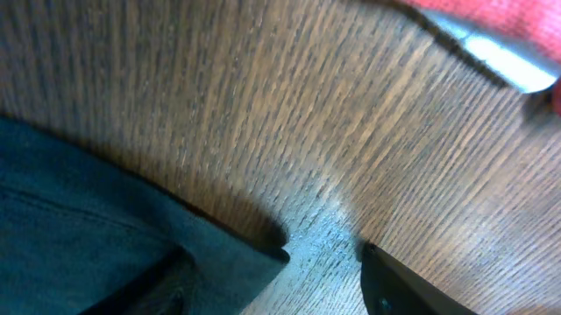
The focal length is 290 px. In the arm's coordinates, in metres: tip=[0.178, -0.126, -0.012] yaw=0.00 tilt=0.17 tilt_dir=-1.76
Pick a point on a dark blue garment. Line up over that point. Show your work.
Dark blue garment: at (92, 226)
Where the gripper would land: (277, 260)
Offset right in the image ≈ -0.056 m
Offset up in the image ≈ 0.016 m
Image right, in the arm's axes = (cos(yaw), sin(yaw)) = (cos(0.00), sin(0.00)) = (1.000, 0.000)
Image up, in the arm's axes = (-sin(yaw), cos(yaw)) = (0.000, 1.000)
Move = offset right × image right + offset up × image up = -0.056 × (1.000, 0.000) + 0.016 × (0.000, 1.000) = (-0.056, 0.016) m
Goal = tip + move = (0.178, -0.126) + (-0.056, 0.016) = (0.122, -0.110) m
Distance to move = √((-0.056)² + 0.016²) = 0.058 m
Already lined up (within 0.02 m)? 0.058 ≥ 0.02, so no
